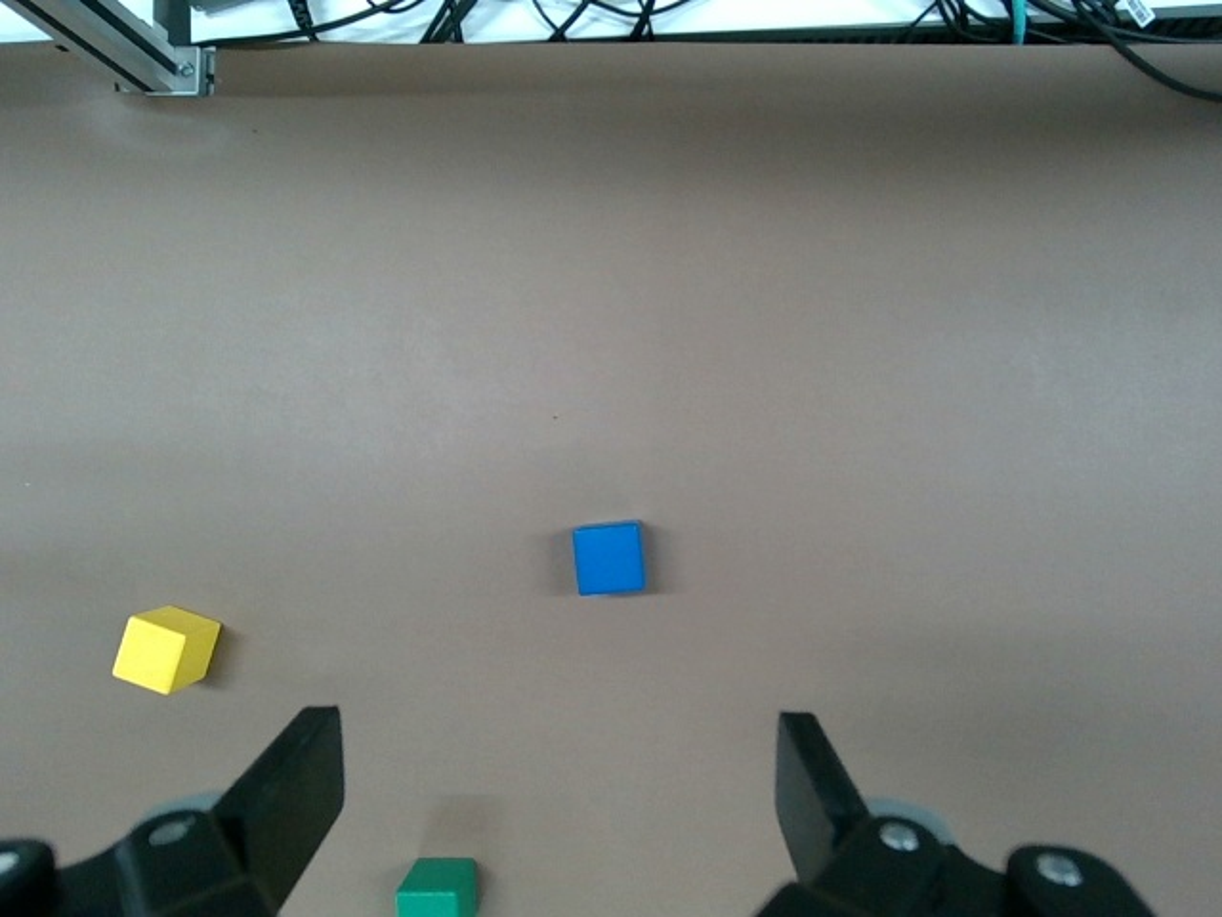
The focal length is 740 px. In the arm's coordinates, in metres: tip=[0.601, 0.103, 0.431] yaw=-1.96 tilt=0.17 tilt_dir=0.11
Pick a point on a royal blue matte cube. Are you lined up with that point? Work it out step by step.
Royal blue matte cube: pixel (608, 549)
Going straight down, the gripper lands at: (641, 560)
Gap right in the image ≈ -0.025 m
Gap up in the image ≈ 0.009 m
Image right, in the arm's axes = (cos(yaw), sin(yaw)) = (cos(-1.96), sin(-1.96)) = (-0.379, -0.925)
Image up, in the arm's axes = (-sin(yaw), cos(yaw)) = (0.925, -0.379)
Move = gap right * image right + gap up * image up = -0.025 * (-0.379, -0.925) + 0.009 * (0.925, -0.379) = (0.018, 0.020) m
New position = tip + move = (0.601, 0.103) + (0.018, 0.020) = (0.619, 0.123) m
Length of the move = sqrt(0.018^2 + 0.020^2) = 0.027 m
Lined up (within 0.02 m)? 0.027 >= 0.02, so no
